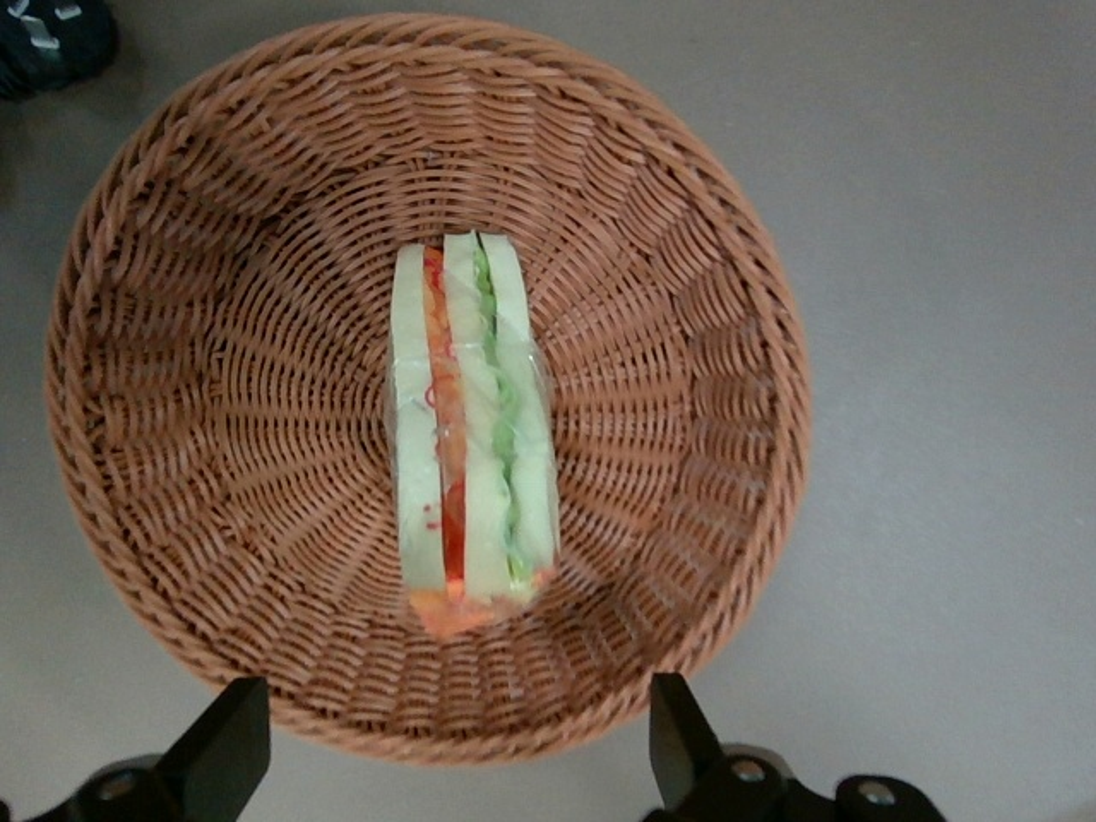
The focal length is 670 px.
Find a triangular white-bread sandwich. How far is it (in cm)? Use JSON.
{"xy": [471, 439], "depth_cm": 20.5}
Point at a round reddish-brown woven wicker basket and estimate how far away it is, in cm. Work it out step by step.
Position in the image: (189, 273)
Edges: (47, 388), (809, 388)
Size in pixels = 809 - 47 = 762 px
True size ≈ 28.9 cm
Distance = focal length · true size / size in pixels = 670 · 28.9 / 762 = 25.4 cm
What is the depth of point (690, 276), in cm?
26.5
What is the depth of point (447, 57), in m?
0.227
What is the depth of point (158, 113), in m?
0.233
